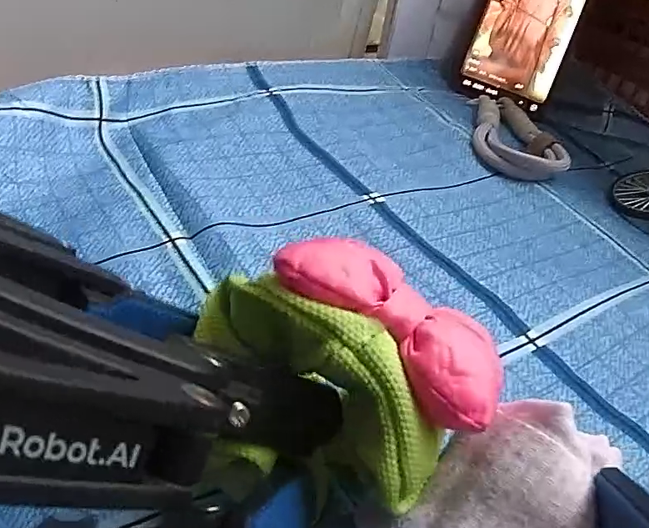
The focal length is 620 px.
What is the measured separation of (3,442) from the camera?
7.2 cm

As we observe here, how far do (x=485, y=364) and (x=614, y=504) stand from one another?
1.91 inches

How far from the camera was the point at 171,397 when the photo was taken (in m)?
0.093

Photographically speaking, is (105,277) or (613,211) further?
(613,211)

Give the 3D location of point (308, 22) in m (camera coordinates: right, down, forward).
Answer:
(-0.016, -0.166, 0.406)

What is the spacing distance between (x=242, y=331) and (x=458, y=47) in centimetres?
39.3

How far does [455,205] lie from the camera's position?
32.5 cm

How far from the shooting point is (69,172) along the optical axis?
11.67 inches

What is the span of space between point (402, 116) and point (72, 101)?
20.8 centimetres

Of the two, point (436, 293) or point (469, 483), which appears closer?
point (469, 483)

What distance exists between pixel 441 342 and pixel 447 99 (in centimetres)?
32.9

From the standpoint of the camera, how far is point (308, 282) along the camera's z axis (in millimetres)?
149

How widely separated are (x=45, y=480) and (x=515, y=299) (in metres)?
0.229

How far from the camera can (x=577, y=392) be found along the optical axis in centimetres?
22.9

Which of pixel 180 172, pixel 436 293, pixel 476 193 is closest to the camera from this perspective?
pixel 436 293

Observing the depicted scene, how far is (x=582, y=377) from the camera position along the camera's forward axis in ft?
0.773

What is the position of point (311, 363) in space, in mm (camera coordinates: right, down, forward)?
(-3, 24, 148)

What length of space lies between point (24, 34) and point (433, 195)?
0.819ft

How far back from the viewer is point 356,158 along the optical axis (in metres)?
0.347

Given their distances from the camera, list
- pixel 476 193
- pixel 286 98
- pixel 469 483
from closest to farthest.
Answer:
1. pixel 469 483
2. pixel 476 193
3. pixel 286 98

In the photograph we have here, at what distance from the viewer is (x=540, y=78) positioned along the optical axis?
17.31 inches

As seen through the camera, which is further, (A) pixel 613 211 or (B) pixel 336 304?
(A) pixel 613 211

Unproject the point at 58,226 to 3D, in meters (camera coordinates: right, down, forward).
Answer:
(-0.123, -0.019, 0.267)
